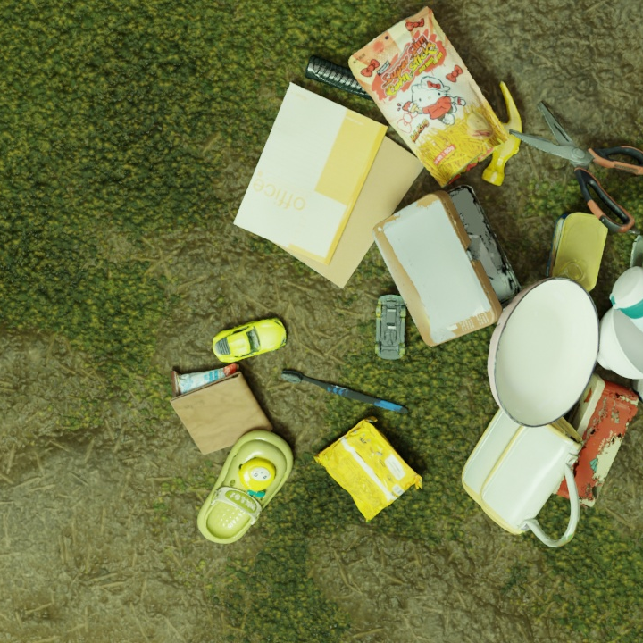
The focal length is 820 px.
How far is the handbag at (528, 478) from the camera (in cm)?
108.4
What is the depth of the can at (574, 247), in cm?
108.5
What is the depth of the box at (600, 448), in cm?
111.9
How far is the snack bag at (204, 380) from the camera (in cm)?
116.3
